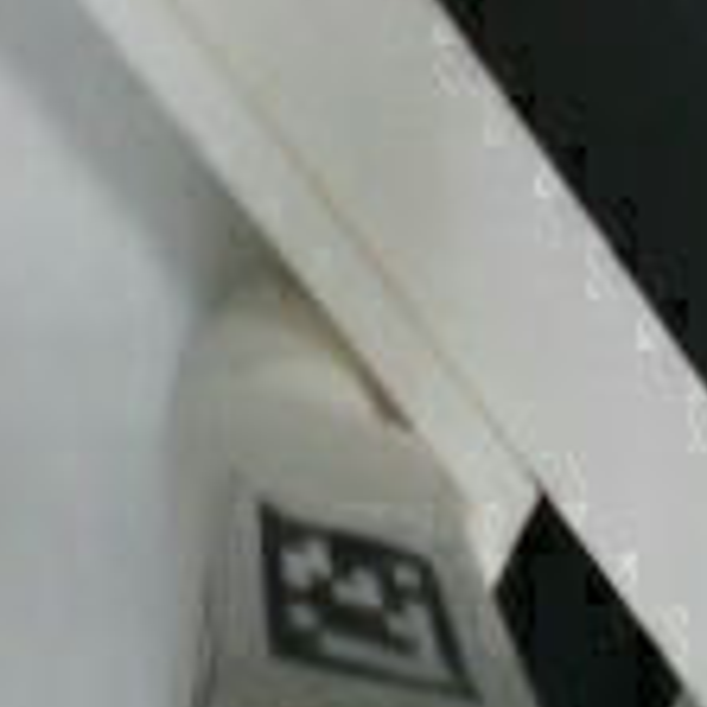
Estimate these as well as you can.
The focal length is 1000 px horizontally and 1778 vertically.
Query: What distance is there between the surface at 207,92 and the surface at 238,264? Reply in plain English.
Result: The 3D distance between the surface at 207,92 and the surface at 238,264 comes to 3 cm.
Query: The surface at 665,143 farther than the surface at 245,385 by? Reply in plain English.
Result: The depth gap between the surface at 245,385 and the farther surface at 665,143 is 4 cm.
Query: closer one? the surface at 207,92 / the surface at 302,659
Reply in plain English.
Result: Of the surface at 302,659 and the surface at 207,92, the one nearer the lens is the surface at 302,659.
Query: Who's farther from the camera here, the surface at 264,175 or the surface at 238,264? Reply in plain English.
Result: Of the surface at 264,175 and the surface at 238,264, the one with the larger depth is the surface at 238,264.
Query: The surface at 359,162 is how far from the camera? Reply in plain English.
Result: From the look of it, the surface at 359,162 is 13 cm from the camera.
